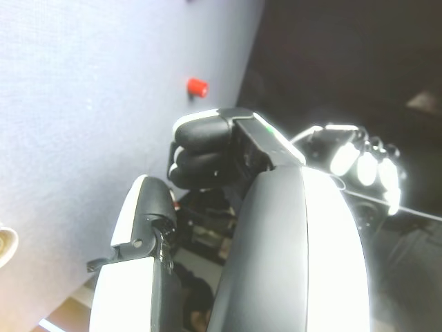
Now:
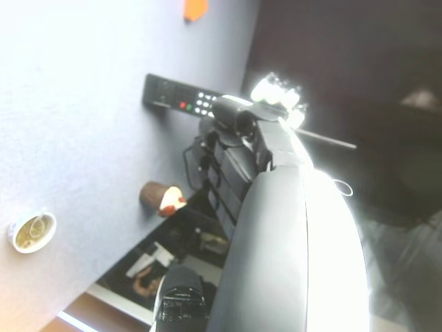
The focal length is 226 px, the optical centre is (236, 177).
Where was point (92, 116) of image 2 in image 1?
[68, 105]
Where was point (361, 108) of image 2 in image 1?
[370, 109]
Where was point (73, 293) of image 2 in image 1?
[47, 308]
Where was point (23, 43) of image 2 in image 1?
out of view
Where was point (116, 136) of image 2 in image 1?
[99, 130]
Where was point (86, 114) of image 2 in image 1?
[60, 103]
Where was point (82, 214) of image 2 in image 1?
[56, 223]
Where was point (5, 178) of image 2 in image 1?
out of view
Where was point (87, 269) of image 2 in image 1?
[63, 281]
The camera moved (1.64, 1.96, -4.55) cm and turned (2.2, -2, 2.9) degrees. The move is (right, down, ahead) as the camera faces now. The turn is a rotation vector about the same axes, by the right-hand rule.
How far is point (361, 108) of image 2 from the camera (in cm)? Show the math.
Same point in image 1: (370, 109)
Lens distortion: small
Without the rotation = (370, 109) rotated by (-2.2, 2, -2.9) degrees = (376, 110)
Disparity in x = 376 - 361 = 15 px
Pixels from centre = 376 - 236 = 140 px
Depth = (focal length · move right - pixels from centre · move ahead) / disparity = (226 · 1.64 - 140 · (-4.55)) / 15 = (370.64 - (-637)) / 15 = 1007.64 / 15 = 67.2 cm
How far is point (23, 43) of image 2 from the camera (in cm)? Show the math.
Same point in image 1: out of view, so can't triangulate
Depth ≈ 16.3 cm
